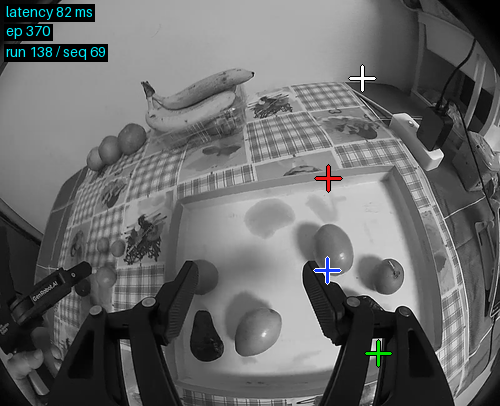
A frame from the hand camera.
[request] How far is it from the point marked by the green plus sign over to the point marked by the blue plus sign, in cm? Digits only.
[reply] 11.6
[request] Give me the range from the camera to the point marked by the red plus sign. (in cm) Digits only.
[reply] 21.5
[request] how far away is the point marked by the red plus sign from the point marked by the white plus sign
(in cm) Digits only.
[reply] 38.8
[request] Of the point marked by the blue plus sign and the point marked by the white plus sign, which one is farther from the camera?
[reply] point marked by the white plus sign
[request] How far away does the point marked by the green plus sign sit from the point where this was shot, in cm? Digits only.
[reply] 12.4
